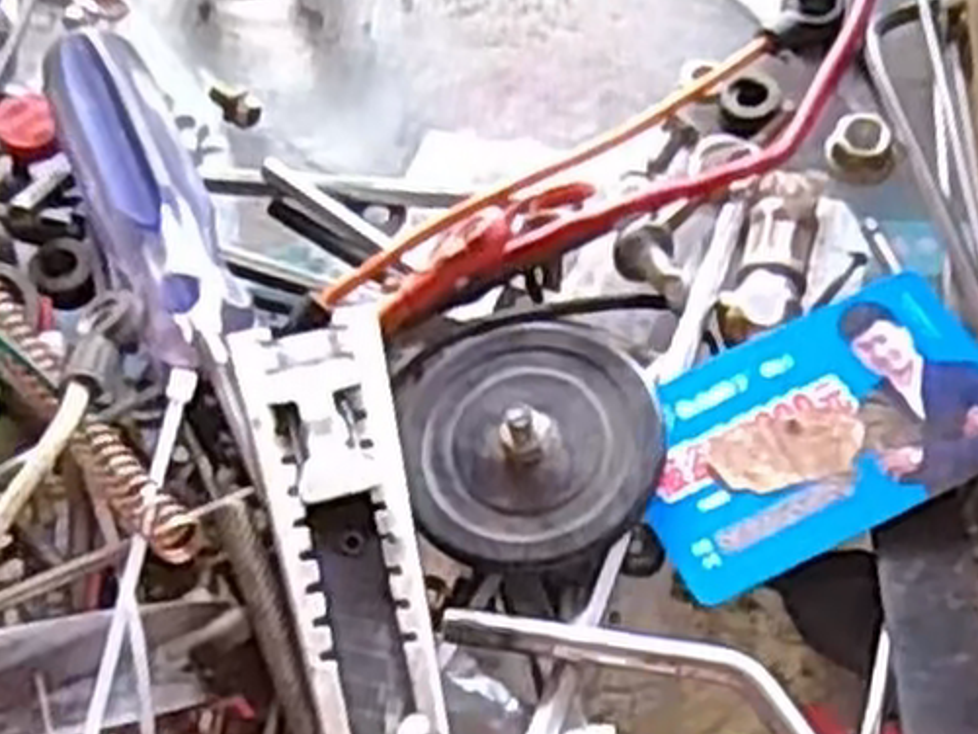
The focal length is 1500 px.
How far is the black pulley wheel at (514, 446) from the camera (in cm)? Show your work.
Endpoints: (400, 441), (664, 441)
Real size ≈ 5.7 cm
Size in the image = 664 - 400 = 264 px
Depth = focal length * real size / size in the image = 1500 * 5.7 / 264 = 32.4 cm
